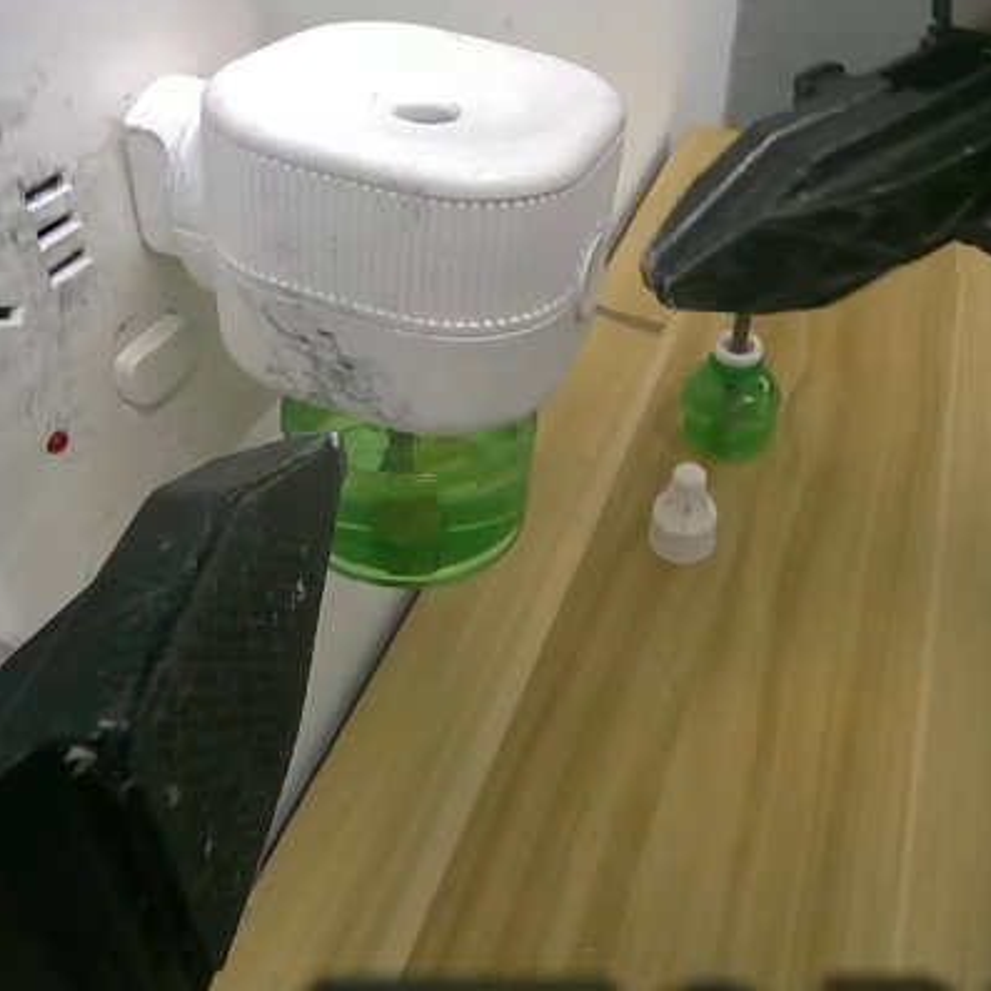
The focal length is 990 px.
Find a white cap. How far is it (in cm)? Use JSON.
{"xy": [680, 510], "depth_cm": 38.1}
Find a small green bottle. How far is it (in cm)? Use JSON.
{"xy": [735, 400], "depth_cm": 42.0}
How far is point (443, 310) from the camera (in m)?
0.124
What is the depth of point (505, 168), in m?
0.118
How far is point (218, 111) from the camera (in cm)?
12.9
